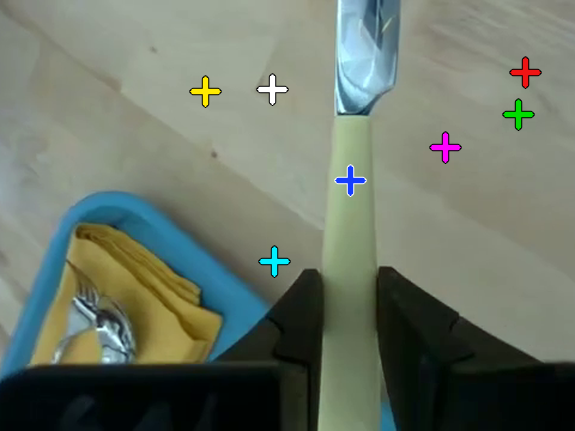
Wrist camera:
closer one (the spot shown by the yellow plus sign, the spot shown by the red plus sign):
The spot shown by the red plus sign.
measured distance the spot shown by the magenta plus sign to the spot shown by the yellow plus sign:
5.7 inches.
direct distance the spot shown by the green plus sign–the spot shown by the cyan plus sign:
5.6 inches.
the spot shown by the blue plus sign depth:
4.0 inches.
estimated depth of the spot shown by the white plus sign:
8.6 inches.
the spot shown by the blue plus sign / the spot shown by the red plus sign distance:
4.7 inches.
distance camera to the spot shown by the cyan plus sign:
8.8 inches.
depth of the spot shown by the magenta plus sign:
7.1 inches.
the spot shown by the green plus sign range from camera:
6.6 inches.
